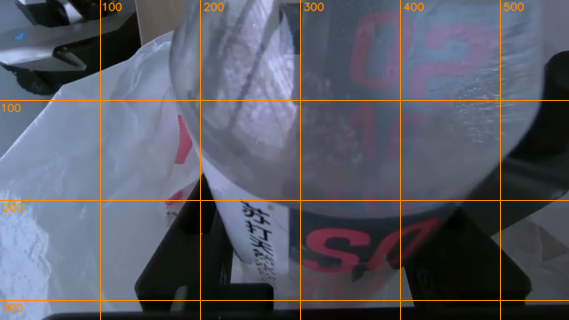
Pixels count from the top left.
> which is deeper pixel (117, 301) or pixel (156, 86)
I think pixel (117, 301).
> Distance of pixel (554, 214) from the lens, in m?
Around 0.192 m.
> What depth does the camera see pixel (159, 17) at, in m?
About 0.389 m.
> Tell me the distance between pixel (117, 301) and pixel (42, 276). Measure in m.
Approximately 0.044 m.
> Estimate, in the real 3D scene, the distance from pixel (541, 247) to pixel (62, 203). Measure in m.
I get 0.285 m.
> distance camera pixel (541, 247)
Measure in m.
I'd estimate 0.194 m.
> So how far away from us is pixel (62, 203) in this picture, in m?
0.128 m or so.
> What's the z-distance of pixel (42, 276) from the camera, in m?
It's about 0.127 m away.
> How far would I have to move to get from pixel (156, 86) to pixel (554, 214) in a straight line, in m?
Around 0.258 m, point to point.
